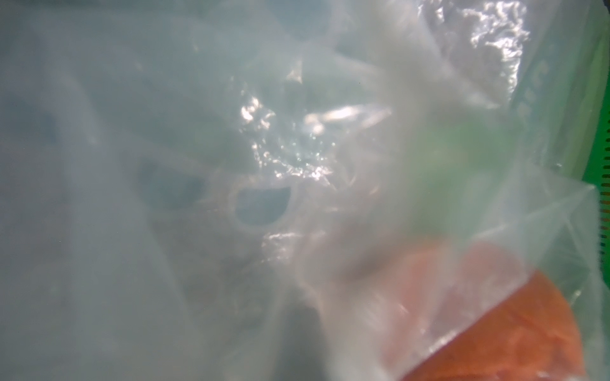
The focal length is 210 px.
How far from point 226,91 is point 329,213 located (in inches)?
2.15

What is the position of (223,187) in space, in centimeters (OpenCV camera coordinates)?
(-2.6, -0.2, 7.2)

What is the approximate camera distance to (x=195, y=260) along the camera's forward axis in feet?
0.24

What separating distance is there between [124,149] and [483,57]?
0.16m

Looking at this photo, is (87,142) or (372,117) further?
(372,117)

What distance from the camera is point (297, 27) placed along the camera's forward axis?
0.07 metres

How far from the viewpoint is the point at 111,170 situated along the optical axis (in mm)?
62

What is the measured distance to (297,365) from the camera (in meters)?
0.08

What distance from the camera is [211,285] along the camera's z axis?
77 millimetres

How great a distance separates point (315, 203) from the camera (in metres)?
0.08

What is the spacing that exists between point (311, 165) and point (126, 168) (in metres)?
0.06

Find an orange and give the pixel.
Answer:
(528, 329)

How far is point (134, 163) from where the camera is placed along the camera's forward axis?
2.50 inches

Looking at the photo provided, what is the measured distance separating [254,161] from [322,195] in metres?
0.03

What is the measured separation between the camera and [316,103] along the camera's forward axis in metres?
0.07

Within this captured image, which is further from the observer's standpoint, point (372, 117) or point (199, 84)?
point (372, 117)

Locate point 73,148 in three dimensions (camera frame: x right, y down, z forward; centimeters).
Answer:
(-6.1, -1.1, 5.7)
